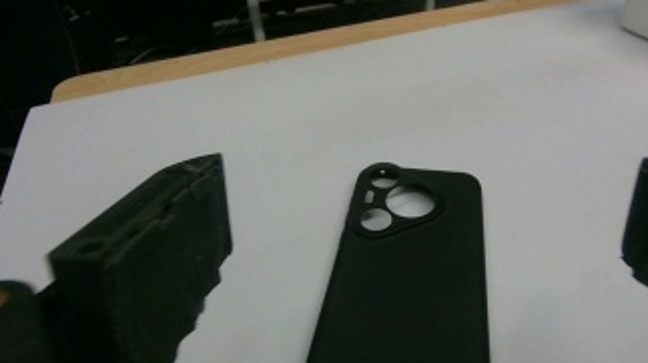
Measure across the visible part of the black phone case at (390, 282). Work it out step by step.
True size ≈ 7.5 cm
Endpoints: (330, 282), (484, 282)
Size in pixels = 484 - 330 = 154 px
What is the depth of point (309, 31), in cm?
200.9
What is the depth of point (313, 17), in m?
2.11
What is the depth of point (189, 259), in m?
0.08
